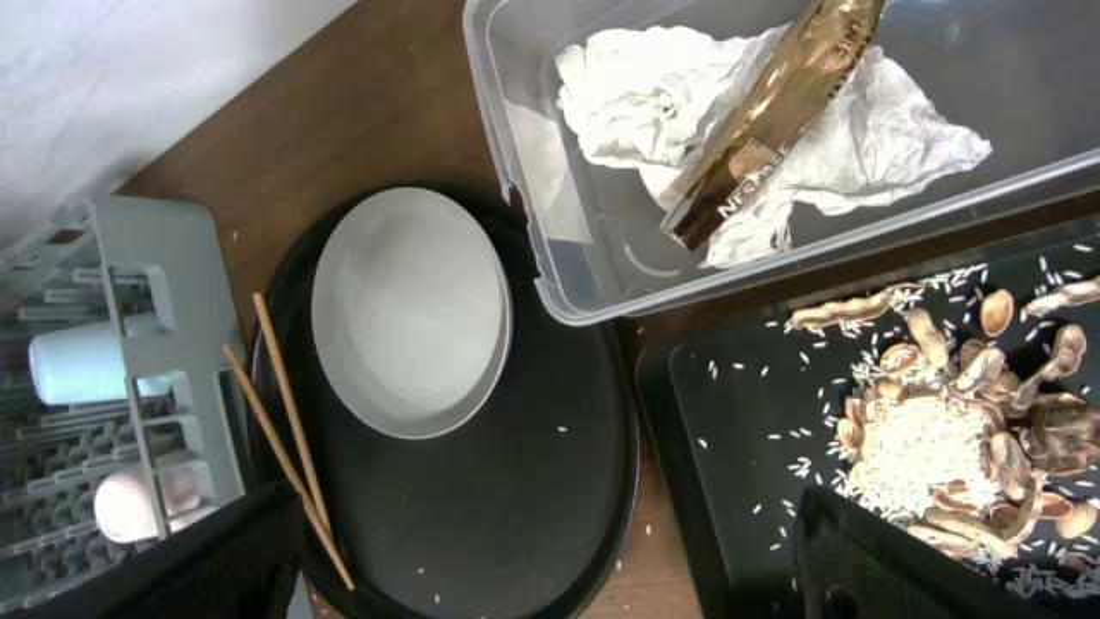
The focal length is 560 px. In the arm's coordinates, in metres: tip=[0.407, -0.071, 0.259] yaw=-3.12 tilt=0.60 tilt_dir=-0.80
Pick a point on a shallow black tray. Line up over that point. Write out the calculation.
Shallow black tray: at (724, 411)
Spot straight below the gripper: (733, 366)
Gap right in the image ≈ -0.006 m
Gap up in the image ≈ -0.027 m
Image right, in the arm's axes = (cos(yaw), sin(yaw)) = (cos(-3.12), sin(-3.12)) = (-1.000, -0.022)
Image up, in the arm's axes = (-sin(yaw), cos(yaw)) = (0.022, -1.000)
Move = gap right · image right + gap up · image up = -0.006 · (-1.000, -0.022) + (-0.027) · (0.022, -1.000) = (0.005, 0.027) m
Goal = tip + move = (0.407, -0.071) + (0.005, 0.027) = (0.412, -0.044) m
Length of the move = √(0.005² + 0.027²) = 0.027 m
Lined up before the move (within 0.02 m)? 0.027 ≥ 0.02, so no
